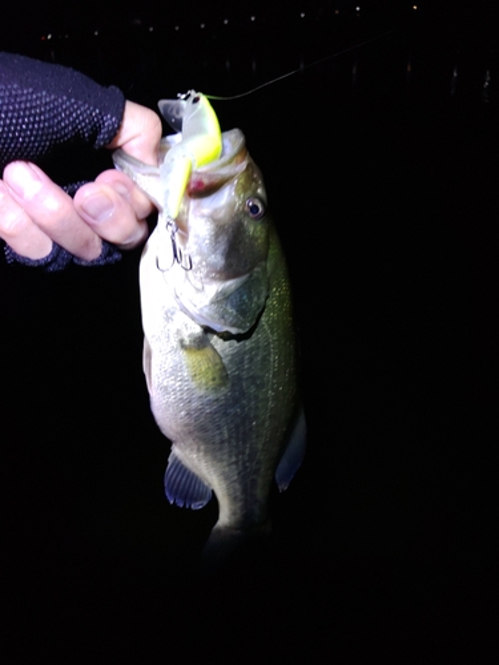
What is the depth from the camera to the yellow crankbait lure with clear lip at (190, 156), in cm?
21.9
